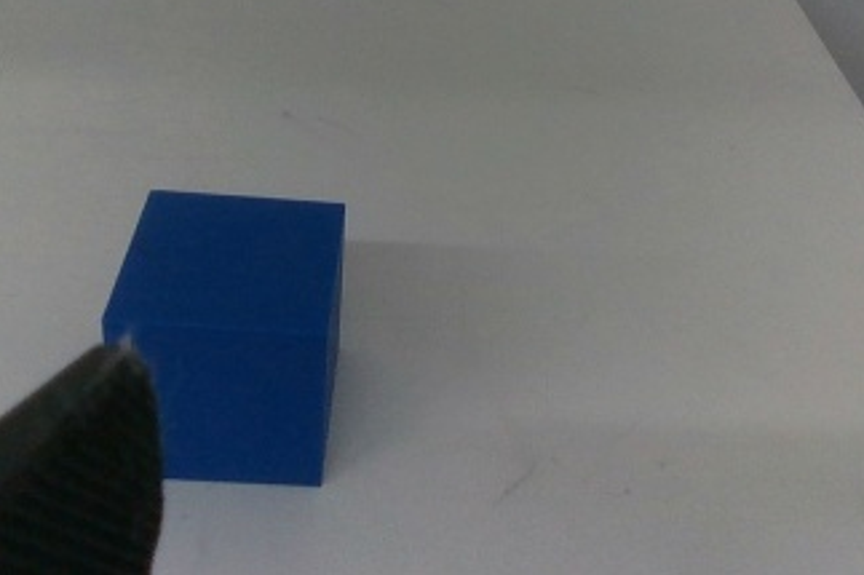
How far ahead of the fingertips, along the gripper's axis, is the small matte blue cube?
5.8 inches
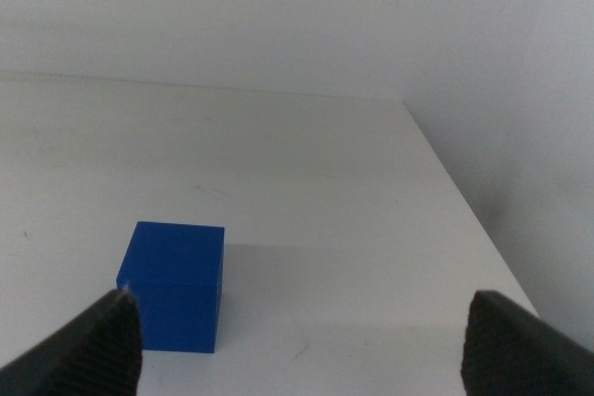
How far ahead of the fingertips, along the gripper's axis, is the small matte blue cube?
5.5 inches
